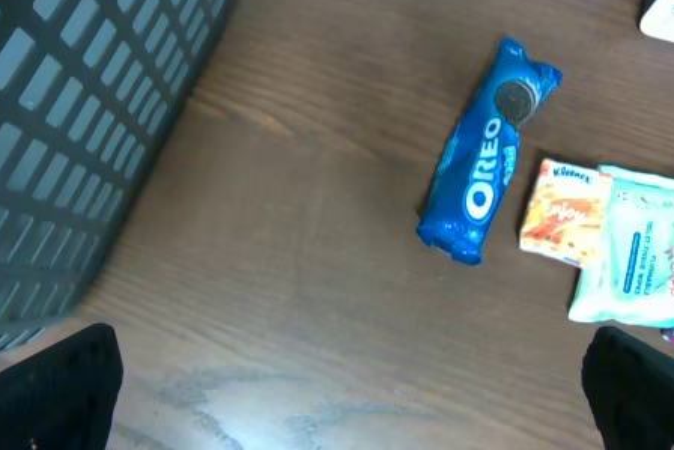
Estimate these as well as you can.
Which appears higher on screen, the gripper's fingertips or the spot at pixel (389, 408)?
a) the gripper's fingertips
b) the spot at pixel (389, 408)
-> a) the gripper's fingertips
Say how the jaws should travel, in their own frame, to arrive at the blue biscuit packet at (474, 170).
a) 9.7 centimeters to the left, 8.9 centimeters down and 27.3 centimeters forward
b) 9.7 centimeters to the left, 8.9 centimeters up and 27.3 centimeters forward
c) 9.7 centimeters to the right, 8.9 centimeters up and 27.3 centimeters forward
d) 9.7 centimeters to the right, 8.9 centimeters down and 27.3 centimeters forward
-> d) 9.7 centimeters to the right, 8.9 centimeters down and 27.3 centimeters forward
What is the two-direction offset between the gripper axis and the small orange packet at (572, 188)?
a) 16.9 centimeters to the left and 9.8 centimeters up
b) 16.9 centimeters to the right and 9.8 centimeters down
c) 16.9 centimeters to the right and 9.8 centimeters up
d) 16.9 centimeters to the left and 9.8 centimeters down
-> b) 16.9 centimeters to the right and 9.8 centimeters down
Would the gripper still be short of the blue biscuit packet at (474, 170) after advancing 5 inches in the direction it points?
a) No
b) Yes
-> b) Yes
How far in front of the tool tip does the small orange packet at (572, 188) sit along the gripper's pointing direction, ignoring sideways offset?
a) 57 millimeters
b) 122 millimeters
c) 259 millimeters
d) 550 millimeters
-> c) 259 millimeters
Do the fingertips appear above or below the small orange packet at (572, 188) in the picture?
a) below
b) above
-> a) below
